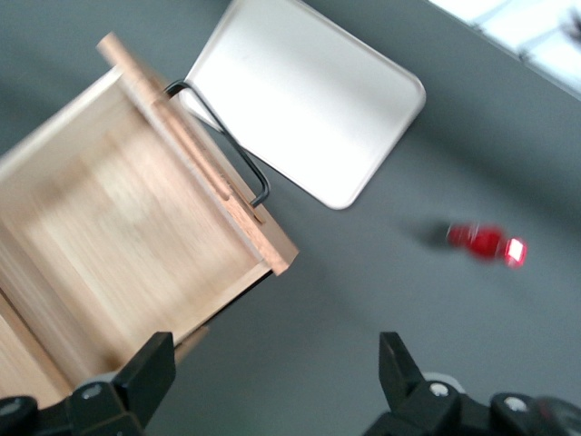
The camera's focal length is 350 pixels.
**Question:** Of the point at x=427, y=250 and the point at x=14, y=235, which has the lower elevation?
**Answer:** The point at x=427, y=250.

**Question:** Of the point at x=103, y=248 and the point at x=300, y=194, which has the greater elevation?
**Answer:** The point at x=103, y=248.

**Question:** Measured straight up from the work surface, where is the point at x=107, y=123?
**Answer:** 23.5 cm.

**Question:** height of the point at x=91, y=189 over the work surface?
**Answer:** 21.9 cm.

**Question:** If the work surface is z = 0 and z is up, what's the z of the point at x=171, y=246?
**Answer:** 22.2 cm.

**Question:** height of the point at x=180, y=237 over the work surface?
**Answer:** 22.2 cm.

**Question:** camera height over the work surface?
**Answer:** 63.9 cm.

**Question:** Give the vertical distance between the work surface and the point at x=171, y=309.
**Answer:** 22.3 cm.

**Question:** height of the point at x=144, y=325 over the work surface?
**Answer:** 22.2 cm.

